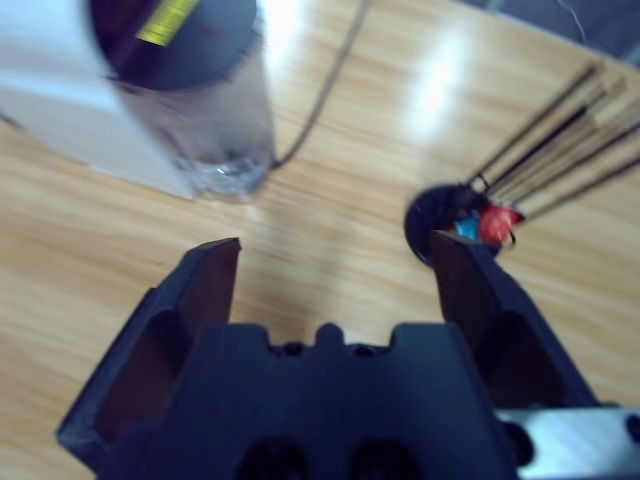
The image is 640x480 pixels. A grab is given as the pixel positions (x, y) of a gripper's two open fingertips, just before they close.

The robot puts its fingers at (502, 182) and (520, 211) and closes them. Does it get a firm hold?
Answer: No

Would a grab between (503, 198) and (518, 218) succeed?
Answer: No

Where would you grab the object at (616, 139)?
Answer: [[569, 152], [587, 172]]

